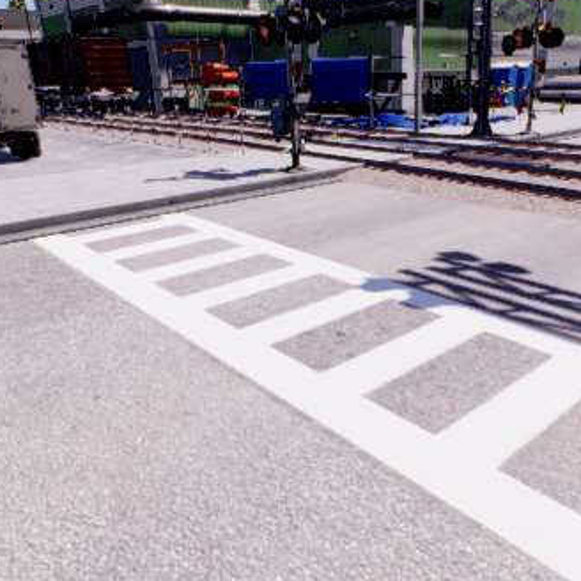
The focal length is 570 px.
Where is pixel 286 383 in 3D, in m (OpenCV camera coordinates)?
(-0.01, 0.86, 5.30)

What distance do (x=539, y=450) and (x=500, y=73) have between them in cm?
3993

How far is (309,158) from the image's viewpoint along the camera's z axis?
56.5 ft

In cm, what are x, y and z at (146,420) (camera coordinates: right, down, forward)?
(-117, 108, 492)

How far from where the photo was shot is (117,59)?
40.0m

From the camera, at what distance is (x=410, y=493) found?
3.79 meters

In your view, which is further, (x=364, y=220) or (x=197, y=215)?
(x=197, y=215)

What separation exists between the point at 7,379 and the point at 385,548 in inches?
161

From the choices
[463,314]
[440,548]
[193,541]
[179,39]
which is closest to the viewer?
[440,548]

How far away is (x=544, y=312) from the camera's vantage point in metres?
6.33

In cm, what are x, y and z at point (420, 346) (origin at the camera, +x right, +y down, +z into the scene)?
(138, 58, 578)

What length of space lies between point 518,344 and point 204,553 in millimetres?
3725

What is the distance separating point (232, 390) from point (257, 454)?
3.29 ft

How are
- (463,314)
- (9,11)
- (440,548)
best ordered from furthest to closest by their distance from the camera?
(9,11)
(463,314)
(440,548)

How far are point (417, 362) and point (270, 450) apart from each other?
185cm

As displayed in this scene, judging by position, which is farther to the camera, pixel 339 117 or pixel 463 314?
pixel 339 117

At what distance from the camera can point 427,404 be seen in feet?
15.6

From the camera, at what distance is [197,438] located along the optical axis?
4.62m

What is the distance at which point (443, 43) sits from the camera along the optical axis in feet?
117

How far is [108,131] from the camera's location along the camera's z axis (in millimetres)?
28222

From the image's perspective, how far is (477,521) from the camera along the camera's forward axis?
349 cm

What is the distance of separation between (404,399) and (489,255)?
14.2 feet
